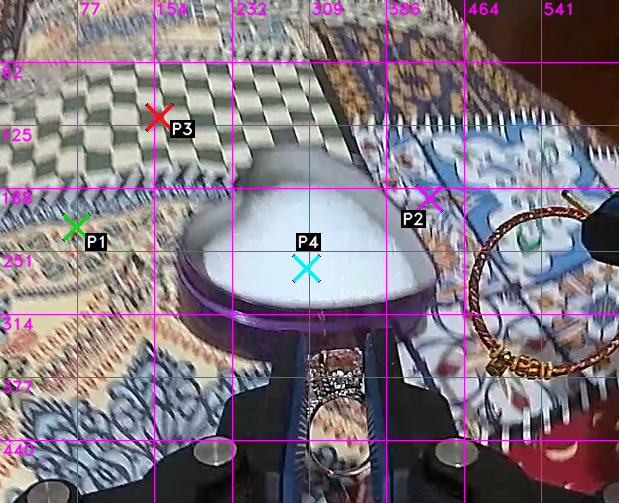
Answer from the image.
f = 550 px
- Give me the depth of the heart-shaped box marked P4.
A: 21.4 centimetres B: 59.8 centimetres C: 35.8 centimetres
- A
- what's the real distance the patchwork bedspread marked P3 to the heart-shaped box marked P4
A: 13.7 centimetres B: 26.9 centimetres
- A
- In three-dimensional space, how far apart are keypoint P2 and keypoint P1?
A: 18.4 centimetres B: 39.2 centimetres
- A
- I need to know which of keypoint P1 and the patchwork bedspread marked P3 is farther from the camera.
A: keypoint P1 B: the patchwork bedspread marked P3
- B
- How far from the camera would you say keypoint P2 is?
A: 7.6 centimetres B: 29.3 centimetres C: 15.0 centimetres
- B
